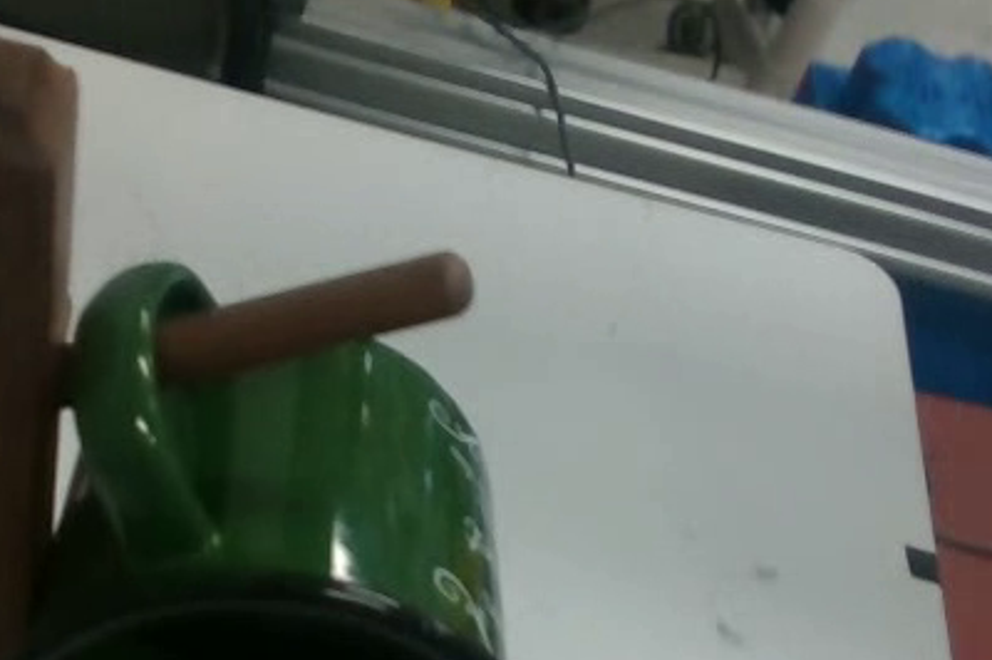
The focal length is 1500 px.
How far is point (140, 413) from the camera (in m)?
0.21
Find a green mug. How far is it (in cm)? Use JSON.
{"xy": [274, 614], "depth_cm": 21.0}
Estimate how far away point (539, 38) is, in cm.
92.7
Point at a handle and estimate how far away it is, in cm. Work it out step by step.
Pixel: (147, 492)
Endpoints: (140, 266), (146, 557)
Span in pixels = sqrt((146 - 140)**2 + (557 - 266)**2) = 291 px
Physical span ~ 4.5 cm
Depth = focal length * physical span / span in pixels = 1500 * 4.5 / 291 = 23.2 cm
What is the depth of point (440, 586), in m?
0.22
